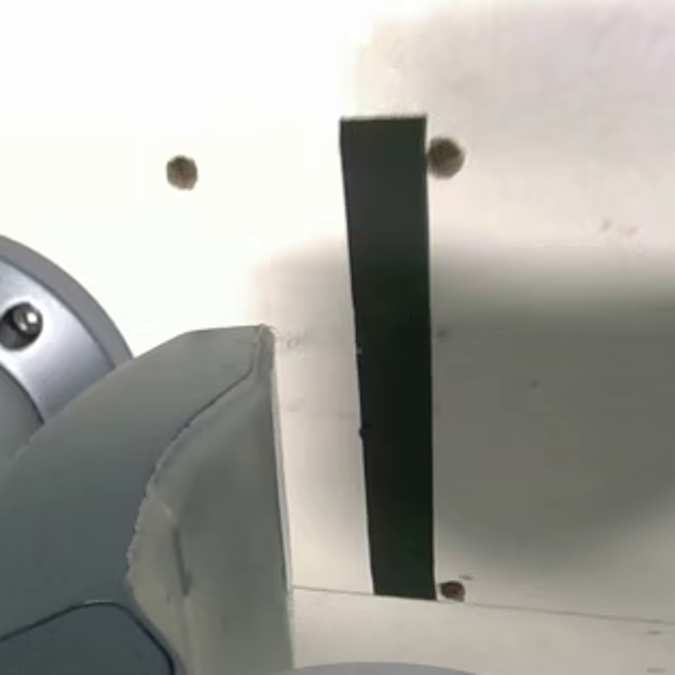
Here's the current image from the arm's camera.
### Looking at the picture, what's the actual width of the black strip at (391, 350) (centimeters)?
It's about 2.0 centimeters across.

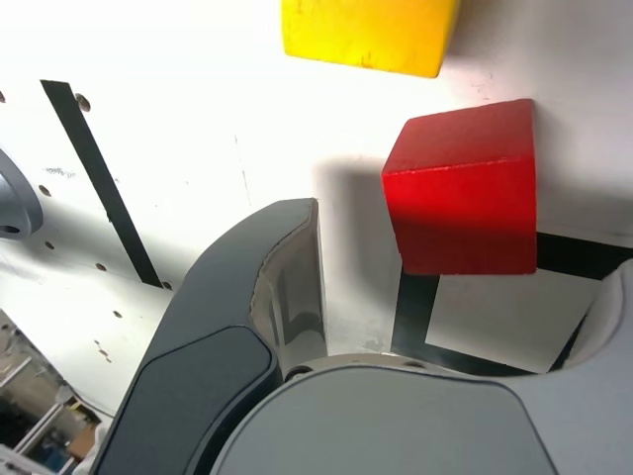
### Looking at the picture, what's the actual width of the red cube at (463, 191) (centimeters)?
It's about 4.0 centimeters across.

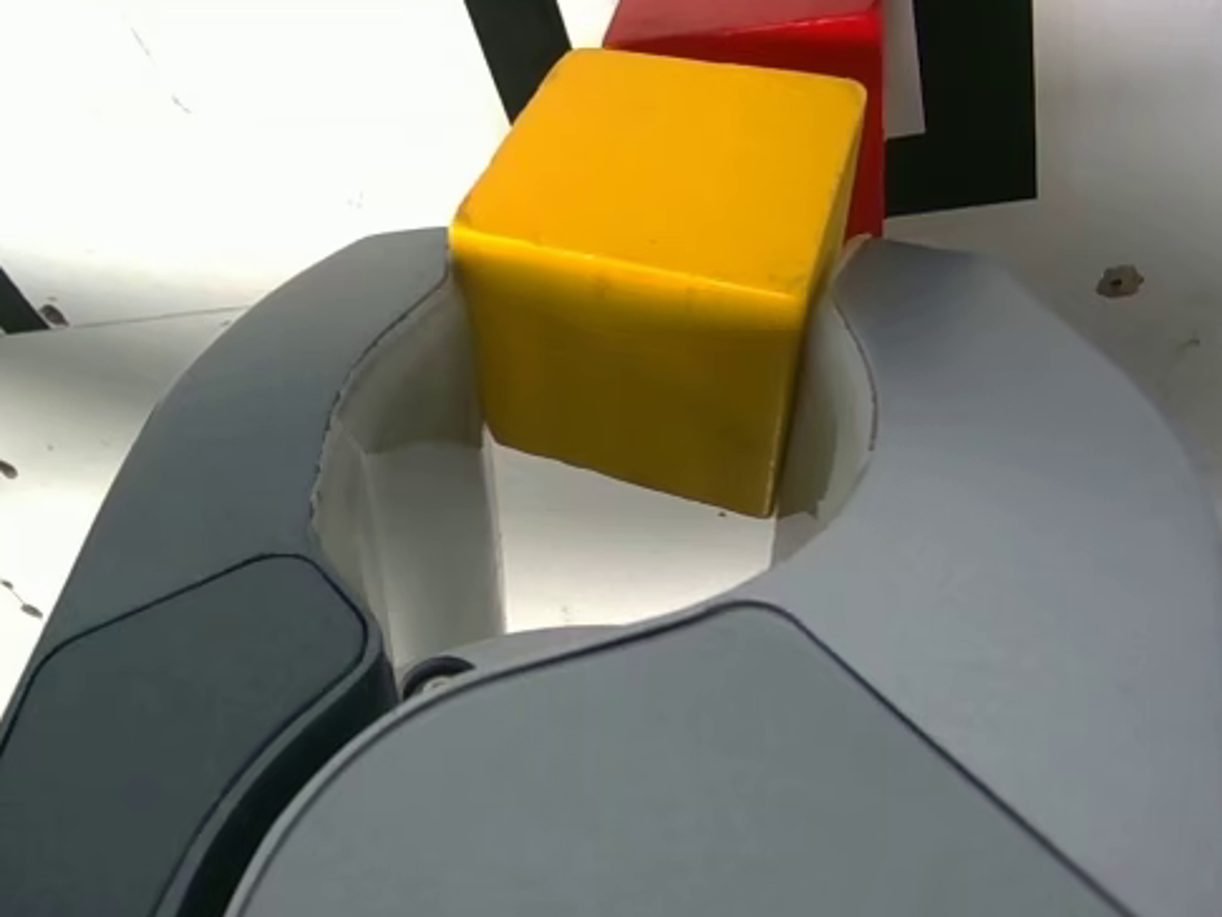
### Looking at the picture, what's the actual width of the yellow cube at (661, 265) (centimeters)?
It's about 3.9 centimeters across.

